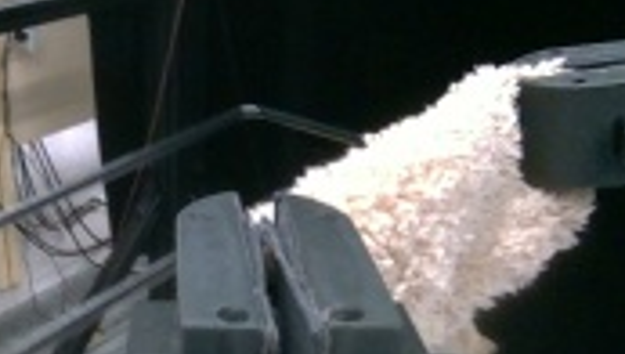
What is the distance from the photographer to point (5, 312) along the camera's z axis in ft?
5.137

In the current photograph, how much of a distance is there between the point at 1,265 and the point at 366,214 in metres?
1.631

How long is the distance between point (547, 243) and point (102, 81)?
1227 mm

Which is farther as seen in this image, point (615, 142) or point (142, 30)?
point (142, 30)

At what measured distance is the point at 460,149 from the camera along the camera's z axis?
17.6cm

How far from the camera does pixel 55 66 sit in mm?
1575

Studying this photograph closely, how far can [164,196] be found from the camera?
1471 mm

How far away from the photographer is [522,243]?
184 millimetres

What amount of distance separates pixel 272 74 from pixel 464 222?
1.308 metres

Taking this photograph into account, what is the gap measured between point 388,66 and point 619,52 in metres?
1.161

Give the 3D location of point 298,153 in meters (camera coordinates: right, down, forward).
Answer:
(-0.032, -0.041, 1.424)

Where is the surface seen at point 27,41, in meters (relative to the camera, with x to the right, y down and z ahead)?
(-0.565, -0.270, 1.496)

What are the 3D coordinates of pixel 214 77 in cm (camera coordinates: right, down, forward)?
(-18.1, -18.0, 142.7)

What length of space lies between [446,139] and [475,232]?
21mm

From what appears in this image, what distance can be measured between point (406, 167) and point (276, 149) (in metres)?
1.281

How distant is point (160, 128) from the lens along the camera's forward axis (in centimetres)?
138.7

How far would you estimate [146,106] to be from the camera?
1401 mm

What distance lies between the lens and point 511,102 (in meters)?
0.180

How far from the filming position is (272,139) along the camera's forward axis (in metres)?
1.441
